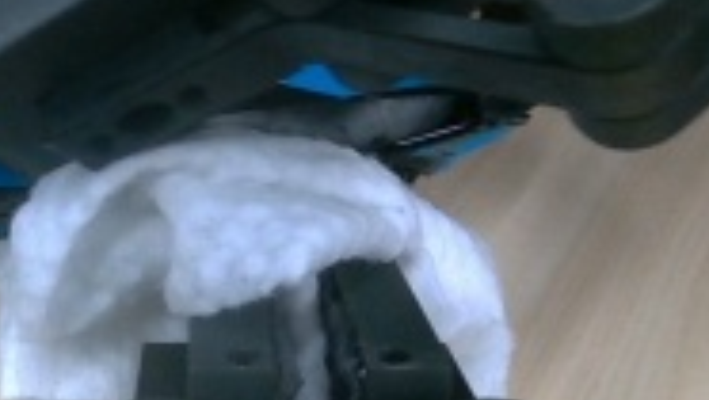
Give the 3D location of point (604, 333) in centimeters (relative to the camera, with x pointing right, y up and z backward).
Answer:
(3.8, -2.1, -13.8)

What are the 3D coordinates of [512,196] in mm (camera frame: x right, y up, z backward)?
(25, 0, -144)

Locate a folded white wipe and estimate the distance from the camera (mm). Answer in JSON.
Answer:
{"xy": [238, 219], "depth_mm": 79}

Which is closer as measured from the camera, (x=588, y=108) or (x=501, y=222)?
(x=588, y=108)

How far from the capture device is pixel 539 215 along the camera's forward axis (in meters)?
0.144

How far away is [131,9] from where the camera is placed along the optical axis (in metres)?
0.067

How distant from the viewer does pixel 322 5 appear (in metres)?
0.063

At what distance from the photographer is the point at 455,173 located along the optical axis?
0.142 meters

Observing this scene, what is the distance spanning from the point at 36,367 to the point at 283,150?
0.116 ft

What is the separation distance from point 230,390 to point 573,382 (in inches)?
3.09

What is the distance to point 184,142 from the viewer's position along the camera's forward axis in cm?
8.0

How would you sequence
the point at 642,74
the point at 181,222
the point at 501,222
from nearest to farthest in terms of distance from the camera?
the point at 642,74
the point at 181,222
the point at 501,222

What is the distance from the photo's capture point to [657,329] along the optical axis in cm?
14.2

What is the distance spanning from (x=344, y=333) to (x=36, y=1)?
39 mm

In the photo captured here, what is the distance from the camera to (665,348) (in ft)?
0.461

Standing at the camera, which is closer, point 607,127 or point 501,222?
point 607,127

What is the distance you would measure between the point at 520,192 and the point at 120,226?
0.083m

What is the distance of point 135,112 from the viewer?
7.0 centimetres
